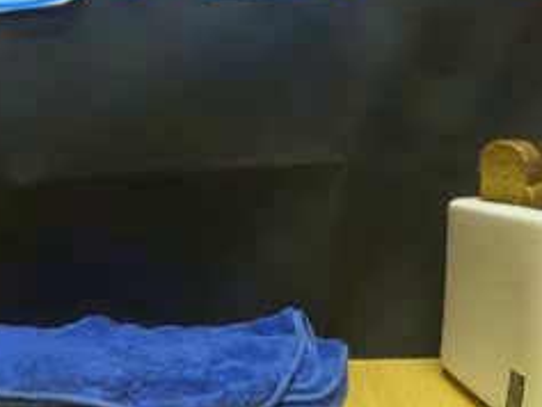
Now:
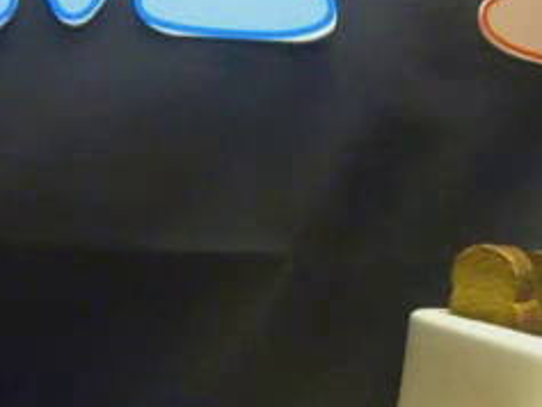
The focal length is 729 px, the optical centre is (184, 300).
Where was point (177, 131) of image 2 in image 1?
[237, 70]
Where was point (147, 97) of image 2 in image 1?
[209, 44]
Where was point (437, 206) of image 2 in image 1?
[469, 115]
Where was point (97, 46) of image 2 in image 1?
[160, 6]
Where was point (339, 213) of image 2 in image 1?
[382, 128]
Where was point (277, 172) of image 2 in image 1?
[326, 97]
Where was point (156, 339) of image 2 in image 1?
[240, 245]
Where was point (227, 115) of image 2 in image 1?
[277, 53]
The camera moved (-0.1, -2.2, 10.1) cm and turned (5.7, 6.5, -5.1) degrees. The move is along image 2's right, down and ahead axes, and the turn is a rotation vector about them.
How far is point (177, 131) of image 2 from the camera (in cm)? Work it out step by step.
In image 1: (237, 70)
Lens distortion: too large to triangulate
Depth ≈ 50.9 cm
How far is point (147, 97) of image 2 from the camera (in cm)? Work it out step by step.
In image 1: (209, 44)
Lens distortion: too large to triangulate
Depth ≈ 50.5 cm
